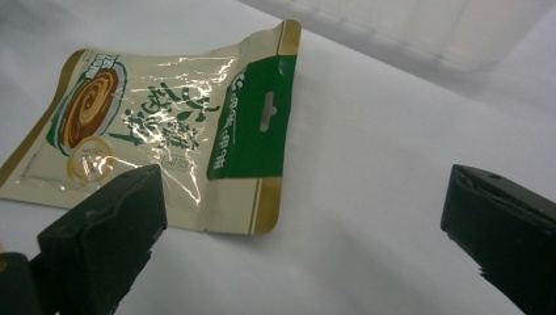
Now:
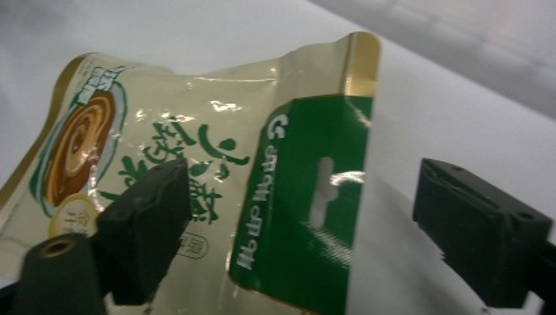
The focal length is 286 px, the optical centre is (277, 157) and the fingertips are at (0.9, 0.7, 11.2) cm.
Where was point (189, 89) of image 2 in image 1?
[174, 64]
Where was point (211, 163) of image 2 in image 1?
[192, 112]
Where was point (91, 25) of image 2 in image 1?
[86, 28]
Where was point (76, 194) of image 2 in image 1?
[90, 137]
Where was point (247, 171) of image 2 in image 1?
[218, 114]
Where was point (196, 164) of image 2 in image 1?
[181, 112]
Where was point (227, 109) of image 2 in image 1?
[203, 77]
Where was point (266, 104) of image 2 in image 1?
[231, 72]
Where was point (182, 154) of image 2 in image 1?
[170, 107]
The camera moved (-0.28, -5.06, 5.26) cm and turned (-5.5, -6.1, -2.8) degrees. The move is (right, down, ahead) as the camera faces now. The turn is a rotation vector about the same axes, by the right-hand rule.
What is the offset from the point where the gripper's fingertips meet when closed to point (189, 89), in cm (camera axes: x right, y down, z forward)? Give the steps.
In image 1: (174, 64)
Lens distortion: small
Without the rotation = (174, 64) rotated by (5.5, 6.1, 2.8) degrees = (209, 32)
Disparity in y = 32 - 89 = -57 px
Pixels from centre = 32 - 157 = -125 px
Depth = (focal length × move down - pixels from centre × move ahead) / disparity = (286 × (-5.06) - (-125) × 5.26) / (-57) = (-1447.16 - (-657.5)) / (-57) = -789.66 / (-57) = 13.9 cm
Right of the camera = (x - centre x) × depth / focal length = (189 - 277) × 13.9 / 286 = -4.3 cm
Down from the camera = (y - centre y) × depth / focal length = (89 - 157) × 13.9 / 286 = -3.3 cm
From the fingertips = (right, down, depth) - fingertips = (-4.3, -3.3, 13.9) - (0.9, 0.7, 11.2) = (-5.2, -4.0, 2.7) cm
Is that point where the fingertips would close? no
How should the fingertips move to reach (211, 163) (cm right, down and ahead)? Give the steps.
In image 1: (192, 112)
Lens distortion: small
Without the rotation = (192, 112) rotated by (5.5, 6.1, 2.8) degrees = (226, 81)
Disparity in y = 81 - 163 = -82 px
Pixels from centre = 81 - 157 = -76 px
Depth = (focal length × move down - pixels from centre × move ahead) / disparity = (286 × (-5.06) - (-76) × 5.26) / (-82) = (-1447.16 - (-399.76)) / (-82) = -1047.4 / (-82) = 12.8 cm
Right of the camera = (x - centre x) × depth / focal length = (211 - 277) × 12.8 / 286 = -3.0 cm
Down from the camera = (y - centre y) × depth / focal length = (163 - 157) × 12.8 / 286 = 0.3 cm
From the fingertips = (right, down, depth) - fingertips = (-3.0, 0.3, 12.8) - (0.9, 0.7, 11.2) = (-3.9, -0.4, 1.6) cm
Is that point where the fingertips would close? no
